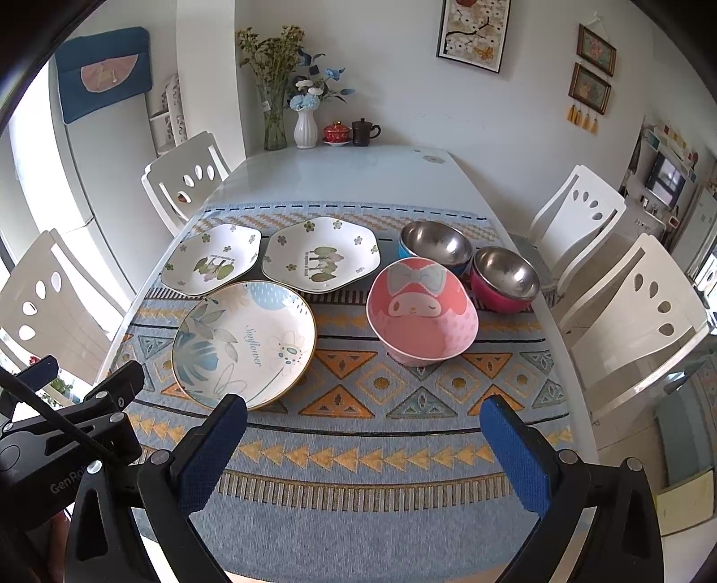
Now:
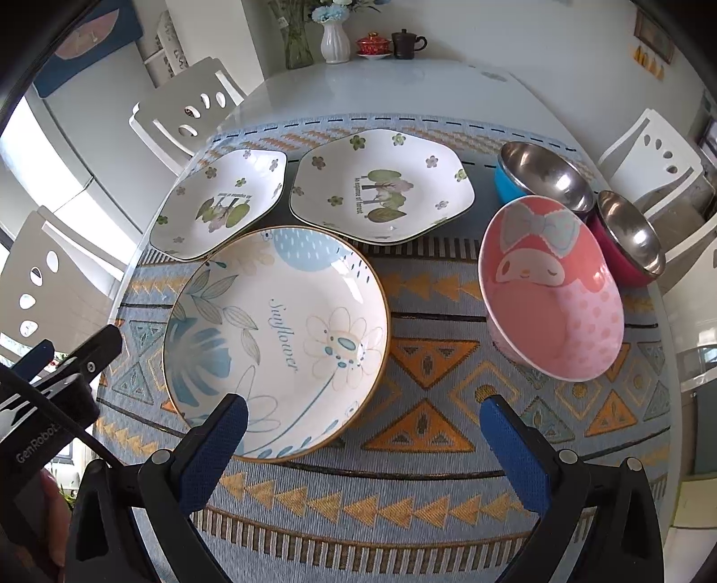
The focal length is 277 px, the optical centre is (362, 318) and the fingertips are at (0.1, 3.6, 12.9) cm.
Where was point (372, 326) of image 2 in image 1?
[306, 340]
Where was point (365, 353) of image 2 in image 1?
[301, 355]
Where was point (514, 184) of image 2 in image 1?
[405, 252]
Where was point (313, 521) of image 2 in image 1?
[265, 465]
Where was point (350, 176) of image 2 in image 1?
[302, 250]
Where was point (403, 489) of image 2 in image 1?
[326, 441]
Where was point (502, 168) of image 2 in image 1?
[400, 242]
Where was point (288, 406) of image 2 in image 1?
[253, 386]
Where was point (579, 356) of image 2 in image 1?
[448, 355]
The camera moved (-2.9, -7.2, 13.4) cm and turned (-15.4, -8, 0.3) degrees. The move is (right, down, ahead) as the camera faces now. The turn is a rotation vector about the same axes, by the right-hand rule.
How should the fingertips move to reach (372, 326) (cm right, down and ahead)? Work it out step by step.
Match in image 1: (306, 340)
Lens distortion: small
Without the rotation = (306, 340) rotated by (15.4, 8, -0.3) degrees = (345, 265)
Shift in y = 265 − 326 = -61 px
Pixels from centre = 265 − 318 = -53 px
Depth = (focal length × move down − pixels from centre × move ahead) / shift = (277 × (-7.2) − (-53) × 13.4) / (-61) = (-1994.4 − (-710.2)) / (-61) = -1284.2 / (-61) = 21.1 cm
Right of the camera = (x − centre x) × depth / focal length = (372 − 362) × 21.1 / 277 = 0.8 cm
Down from the camera = (y − centre y) × depth / focal length = (326 − 318) × 21.1 / 277 = 0.6 cm
Offset = (right, down, depth) − fingertips = (0.8, 0.6, 21.1) − (0.1, 3.6, 12.9) = (0.7, -3.0, 8.2) cm
Between the fingers? no
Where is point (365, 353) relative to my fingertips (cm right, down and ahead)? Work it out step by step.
Match in image 1: (301, 355)
Lens distortion: small
Without the rotation = (301, 355) rotated by (15.4, 8, -0.3) degrees = (341, 280)
Shift in y = 280 − 353 = -73 px
Pixels from centre = 280 − 318 = -38 px
Depth = (focal length × move down − pixels from centre × move ahead) / shift = (277 × (-7.2) − (-38) × 13.4) / (-73) = (-1994.4 − (-509.2)) / (-73) = -1485.2 / (-73) = 20.3 cm
Right of the camera = (x − centre x) × depth / focal length = (365 − 362) × 20.3 / 277 = 0.2 cm
Down from the camera = (y − centre y) × depth / focal length = (353 − 318) × 20.3 / 277 = 2.6 cm
Offset = (right, down, depth) − fingertips = (0.2, 2.6, 20.3) − (0.1, 3.6, 12.9) = (0.1, -1.0, 7.4) cm
Between the fingers? no
